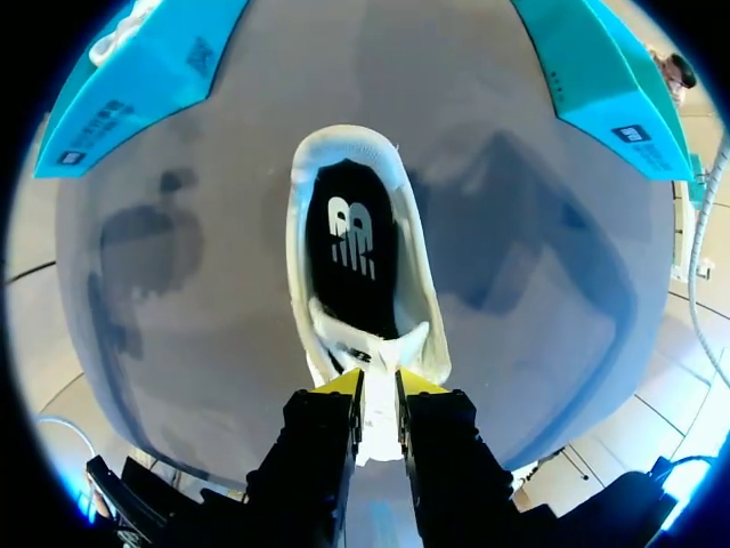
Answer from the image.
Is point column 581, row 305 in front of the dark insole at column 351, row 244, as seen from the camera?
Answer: no
